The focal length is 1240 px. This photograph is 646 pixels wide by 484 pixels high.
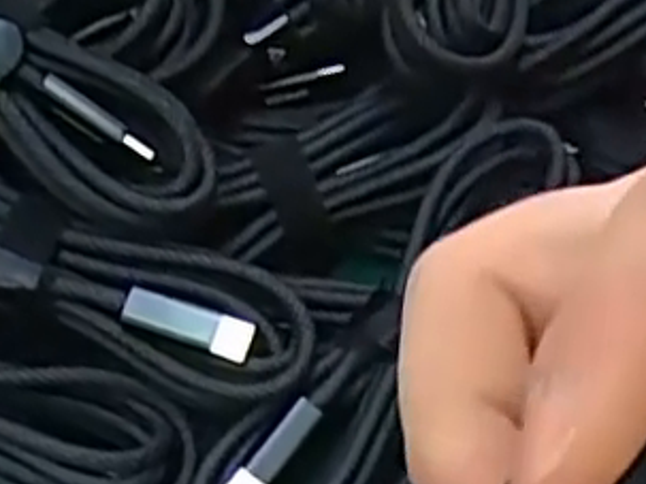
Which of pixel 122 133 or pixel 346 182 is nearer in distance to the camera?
pixel 122 133

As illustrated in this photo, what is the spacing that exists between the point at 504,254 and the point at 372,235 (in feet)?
0.50

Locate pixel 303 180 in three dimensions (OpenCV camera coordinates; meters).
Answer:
(-0.004, -0.014, 0.295)

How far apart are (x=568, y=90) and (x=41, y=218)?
0.13 m

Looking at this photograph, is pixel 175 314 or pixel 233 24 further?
pixel 233 24

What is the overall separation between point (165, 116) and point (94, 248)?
31 millimetres

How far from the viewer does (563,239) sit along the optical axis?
0.16m

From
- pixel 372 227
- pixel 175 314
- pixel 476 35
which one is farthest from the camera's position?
pixel 372 227

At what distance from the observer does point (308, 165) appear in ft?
0.97

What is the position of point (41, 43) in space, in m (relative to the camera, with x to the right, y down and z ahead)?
(-0.057, -0.040, 0.260)

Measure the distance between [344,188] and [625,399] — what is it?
186 millimetres

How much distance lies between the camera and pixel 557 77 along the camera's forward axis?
301mm

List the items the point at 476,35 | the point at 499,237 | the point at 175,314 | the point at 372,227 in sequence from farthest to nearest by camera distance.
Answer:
the point at 372,227 > the point at 476,35 > the point at 175,314 > the point at 499,237

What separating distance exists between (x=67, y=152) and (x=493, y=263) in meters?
0.13

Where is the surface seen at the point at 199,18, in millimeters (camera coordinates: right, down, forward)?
(-27, -49, 282)

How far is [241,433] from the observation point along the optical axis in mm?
256

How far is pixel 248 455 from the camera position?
255mm

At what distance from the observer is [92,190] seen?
25.9 cm

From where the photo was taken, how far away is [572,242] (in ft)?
0.52

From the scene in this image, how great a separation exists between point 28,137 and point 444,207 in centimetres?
9.2

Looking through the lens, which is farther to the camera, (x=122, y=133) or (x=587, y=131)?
(x=587, y=131)

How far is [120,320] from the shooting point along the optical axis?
25.3 centimetres

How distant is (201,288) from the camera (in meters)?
0.27
